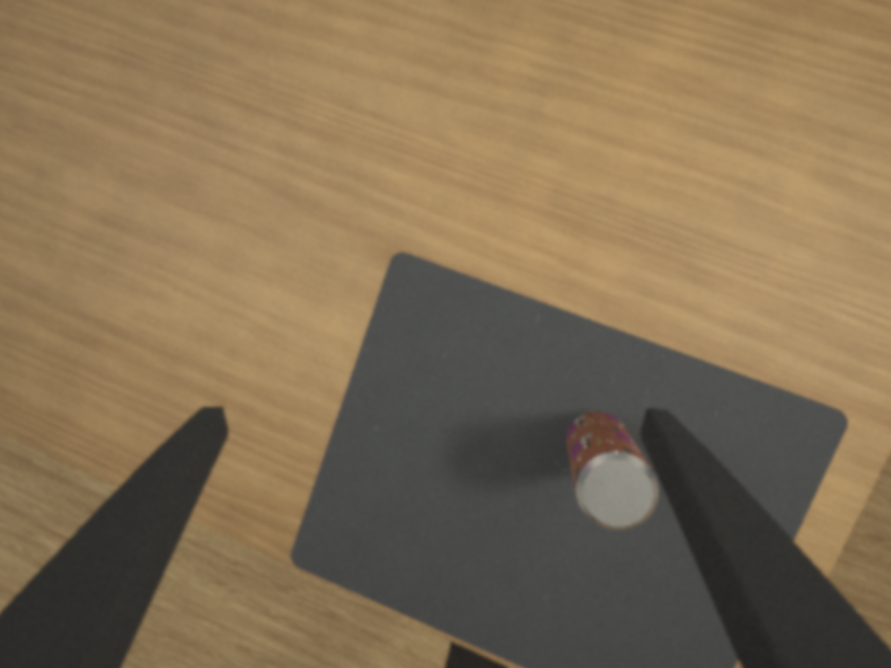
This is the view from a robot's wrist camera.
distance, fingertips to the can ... 0.265 metres
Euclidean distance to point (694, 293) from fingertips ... 0.407 metres
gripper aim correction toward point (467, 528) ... 0.026 metres to the right, then 0.340 metres down
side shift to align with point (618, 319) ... 0.156 metres to the right
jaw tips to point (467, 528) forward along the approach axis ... 0.247 metres
